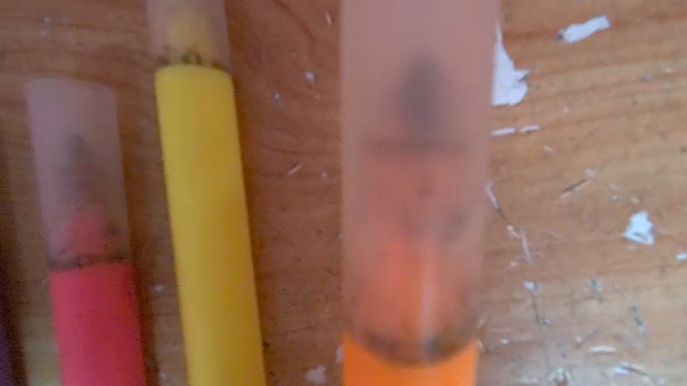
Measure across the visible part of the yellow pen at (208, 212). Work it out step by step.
True size ≈ 1.5 cm
Edges: (170, 217), (246, 209)
Size in pixels = √((246 − 170)² + (217 − 209)²) = 76 px
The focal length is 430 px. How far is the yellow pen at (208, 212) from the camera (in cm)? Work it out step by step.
Distance = focal length × true size ÷ size in pixels = 430 × 1.5 ÷ 76 = 8.5 cm
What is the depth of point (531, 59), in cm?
9.4
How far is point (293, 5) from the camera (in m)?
0.095
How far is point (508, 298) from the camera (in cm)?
9.7
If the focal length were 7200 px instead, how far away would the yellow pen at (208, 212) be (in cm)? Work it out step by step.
Distance = focal length × true size ÷ size in pixels = 7200 × 1.5 ÷ 76 = 142.1 cm
